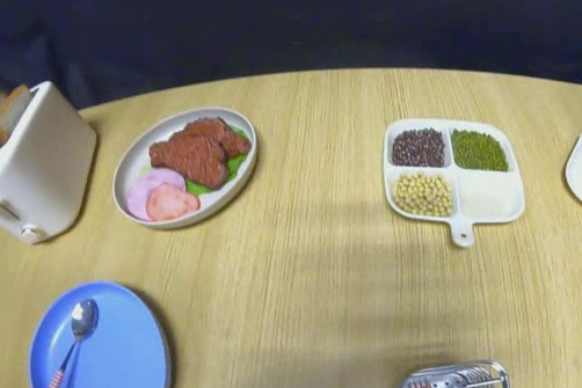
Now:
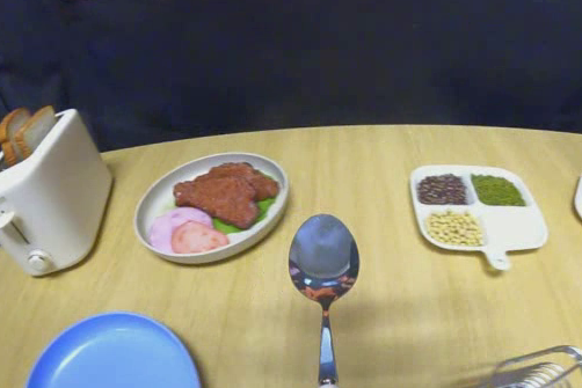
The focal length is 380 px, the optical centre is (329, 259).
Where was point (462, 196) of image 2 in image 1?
[438, 155]
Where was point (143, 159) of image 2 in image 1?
[126, 113]
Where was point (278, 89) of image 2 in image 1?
[261, 32]
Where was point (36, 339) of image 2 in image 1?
[36, 306]
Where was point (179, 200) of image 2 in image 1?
[154, 162]
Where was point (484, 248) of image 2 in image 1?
[450, 218]
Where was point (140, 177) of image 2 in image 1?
[122, 135]
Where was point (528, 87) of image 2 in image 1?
[534, 32]
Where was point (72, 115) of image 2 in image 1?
[46, 89]
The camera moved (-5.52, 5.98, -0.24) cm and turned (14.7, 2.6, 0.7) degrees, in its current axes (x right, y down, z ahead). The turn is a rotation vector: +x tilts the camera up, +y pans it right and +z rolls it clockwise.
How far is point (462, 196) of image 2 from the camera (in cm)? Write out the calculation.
Match in image 1: (438, 155)
Lens distortion: too large to triangulate
Depth ≈ 43.1 cm
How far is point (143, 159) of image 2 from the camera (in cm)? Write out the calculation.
Match in image 1: (126, 113)
Lens distortion: too large to triangulate
Depth ≈ 57.9 cm
